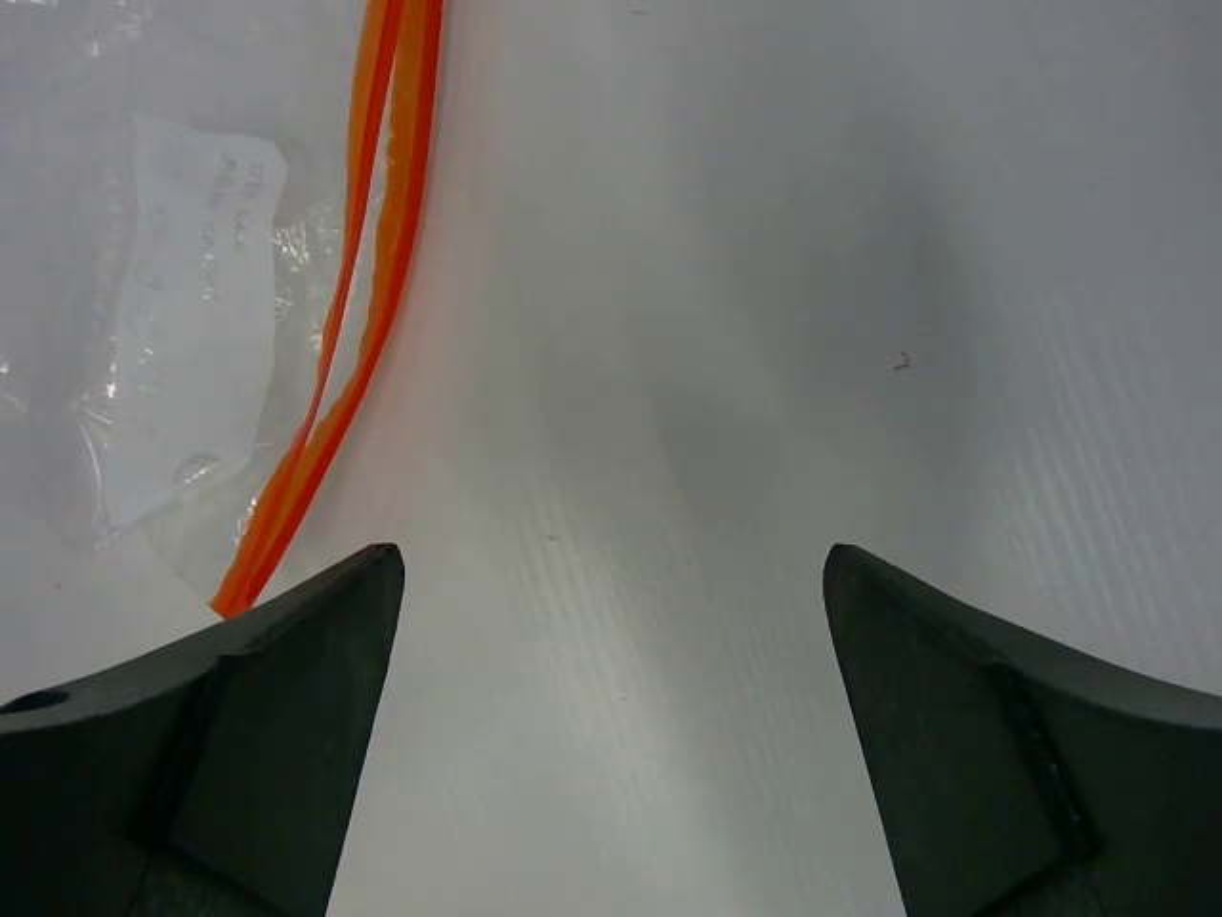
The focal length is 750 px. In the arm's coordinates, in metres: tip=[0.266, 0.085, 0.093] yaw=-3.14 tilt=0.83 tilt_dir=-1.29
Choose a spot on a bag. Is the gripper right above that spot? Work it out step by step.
Bag: at (77, 383)
Spot straight below the gripper: (691, 510)
Gap right in the image ≈ -0.239 m
Gap up in the image ≈ 0.042 m
Image right, in the arm's axes = (cos(yaw), sin(yaw)) = (cos(-3.14), sin(-3.14)) = (-1.000, -0.002)
Image up, in the arm's axes = (-sin(yaw), cos(yaw)) = (0.002, -1.000)
Move = gap right × image right + gap up × image up = -0.239 × (-1.000, -0.002) + 0.042 × (0.002, -1.000) = (0.239, -0.042) m
Target = tip + move = (0.266, 0.085) + (0.239, -0.042) = (0.505, 0.043) m
Distance to move = √(0.239² + (-0.042)²) = 0.243 m
Lined up (within 0.02 m)? 0.243 ≥ 0.02, so no
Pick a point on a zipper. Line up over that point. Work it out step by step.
Zipper: at (394, 255)
Spot straight below the gripper: (691, 510)
Gap right in the image ≈ -0.095 m
Gap up in the image ≈ 0.081 m
Image right, in the arm's axes = (cos(yaw), sin(yaw)) = (cos(-3.14), sin(-3.14)) = (-1.000, -0.002)
Image up, in the arm's axes = (-sin(yaw), cos(yaw)) = (0.002, -1.000)
Move = gap right × image right + gap up × image up = -0.095 × (-1.000, -0.002) + 0.081 × (0.002, -1.000) = (0.095, -0.081) m
Target = tip + move = (0.266, 0.085) + (0.095, -0.081) = (0.361, 0.004) m
Distance to move = √(0.095² + (-0.081)²) = 0.125 m
Lined up before the move (within 0.02 m)? 0.125 ≥ 0.02, so no
